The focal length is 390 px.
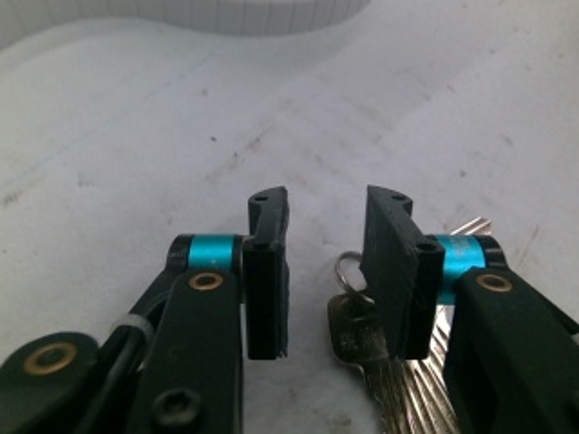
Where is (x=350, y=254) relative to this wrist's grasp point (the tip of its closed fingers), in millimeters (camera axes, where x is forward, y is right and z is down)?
(11, 9, 4)

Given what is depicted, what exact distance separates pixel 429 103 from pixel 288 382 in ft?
0.405

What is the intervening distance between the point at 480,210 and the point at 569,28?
0.148 meters

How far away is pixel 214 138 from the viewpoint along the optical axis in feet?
0.441

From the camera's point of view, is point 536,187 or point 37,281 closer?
point 37,281

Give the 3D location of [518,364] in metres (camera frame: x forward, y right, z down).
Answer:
(0.051, 0.030, 0.020)

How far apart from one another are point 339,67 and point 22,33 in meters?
0.117

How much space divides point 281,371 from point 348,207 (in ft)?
0.187

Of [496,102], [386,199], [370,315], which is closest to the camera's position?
[386,199]

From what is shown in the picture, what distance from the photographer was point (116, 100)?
0.134m

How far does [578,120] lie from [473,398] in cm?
16.9

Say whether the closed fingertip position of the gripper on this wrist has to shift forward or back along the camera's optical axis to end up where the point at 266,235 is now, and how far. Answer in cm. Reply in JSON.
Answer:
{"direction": "back", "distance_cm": 3.7}

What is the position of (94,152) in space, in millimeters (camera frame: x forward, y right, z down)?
(123, -61, -20)

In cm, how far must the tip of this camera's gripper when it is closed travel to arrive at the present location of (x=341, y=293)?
1.7

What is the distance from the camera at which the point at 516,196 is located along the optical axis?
0.149 meters

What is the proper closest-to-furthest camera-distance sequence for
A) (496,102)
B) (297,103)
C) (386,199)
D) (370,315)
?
(386,199), (370,315), (297,103), (496,102)

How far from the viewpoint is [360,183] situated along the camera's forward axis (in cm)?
13.8

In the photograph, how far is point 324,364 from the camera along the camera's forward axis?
0.353 ft

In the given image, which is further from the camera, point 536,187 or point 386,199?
point 536,187

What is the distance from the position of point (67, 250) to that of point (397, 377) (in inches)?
3.70

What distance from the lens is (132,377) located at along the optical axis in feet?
0.202

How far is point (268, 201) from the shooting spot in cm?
9.3

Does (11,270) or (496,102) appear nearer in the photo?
(11,270)

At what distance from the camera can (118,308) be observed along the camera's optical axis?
104mm

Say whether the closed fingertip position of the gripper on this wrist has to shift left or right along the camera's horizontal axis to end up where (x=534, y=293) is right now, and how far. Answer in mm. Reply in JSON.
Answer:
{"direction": "right", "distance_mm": 32}

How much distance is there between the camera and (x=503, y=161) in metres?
0.156

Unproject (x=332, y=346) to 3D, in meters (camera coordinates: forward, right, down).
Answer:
(0.110, 0.012, 0.036)
